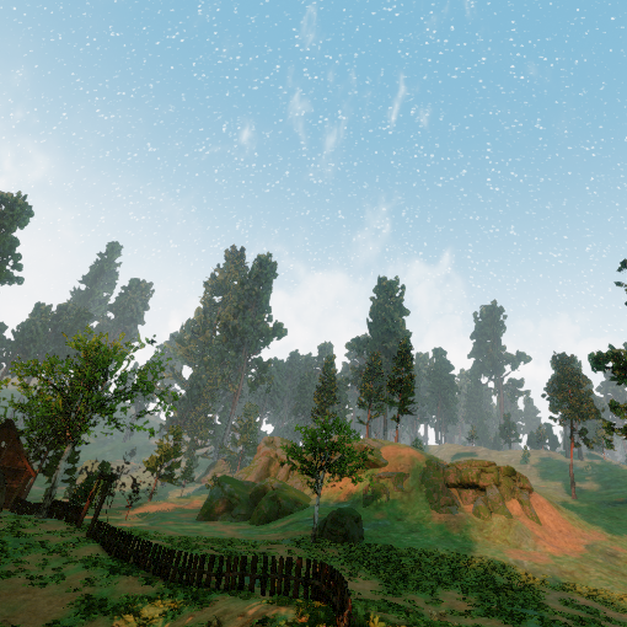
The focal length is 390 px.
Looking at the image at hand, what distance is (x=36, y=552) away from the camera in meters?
24.5

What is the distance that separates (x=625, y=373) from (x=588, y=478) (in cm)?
4968

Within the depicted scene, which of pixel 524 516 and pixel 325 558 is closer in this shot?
pixel 325 558

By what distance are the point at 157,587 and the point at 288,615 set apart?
9.79 m

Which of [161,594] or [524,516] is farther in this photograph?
[524,516]

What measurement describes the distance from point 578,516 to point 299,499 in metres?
32.3

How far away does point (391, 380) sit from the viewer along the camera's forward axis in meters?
61.6

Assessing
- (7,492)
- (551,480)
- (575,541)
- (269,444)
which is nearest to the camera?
(575,541)

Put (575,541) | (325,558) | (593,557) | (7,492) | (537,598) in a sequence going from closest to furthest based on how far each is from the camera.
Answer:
(537,598) → (325,558) → (593,557) → (575,541) → (7,492)

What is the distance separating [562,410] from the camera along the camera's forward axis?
65.9 metres

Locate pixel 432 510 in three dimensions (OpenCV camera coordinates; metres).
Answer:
(13.03, 21.18, 42.91)

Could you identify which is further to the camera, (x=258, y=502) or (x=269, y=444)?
(x=269, y=444)

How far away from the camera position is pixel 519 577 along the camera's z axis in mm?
29110

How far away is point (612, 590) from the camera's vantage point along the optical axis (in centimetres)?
2801

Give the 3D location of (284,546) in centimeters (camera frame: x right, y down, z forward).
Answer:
(-211, 1862, 3287)

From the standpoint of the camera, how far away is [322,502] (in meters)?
48.7

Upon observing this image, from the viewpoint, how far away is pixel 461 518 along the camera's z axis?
4040cm

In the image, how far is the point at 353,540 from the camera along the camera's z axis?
1359 inches

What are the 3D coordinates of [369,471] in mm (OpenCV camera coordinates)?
(7337, 19787, 50370)

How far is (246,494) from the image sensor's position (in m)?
51.1

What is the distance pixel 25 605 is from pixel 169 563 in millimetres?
5719

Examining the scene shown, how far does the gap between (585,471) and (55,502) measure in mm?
88000

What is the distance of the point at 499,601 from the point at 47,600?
24.3 m
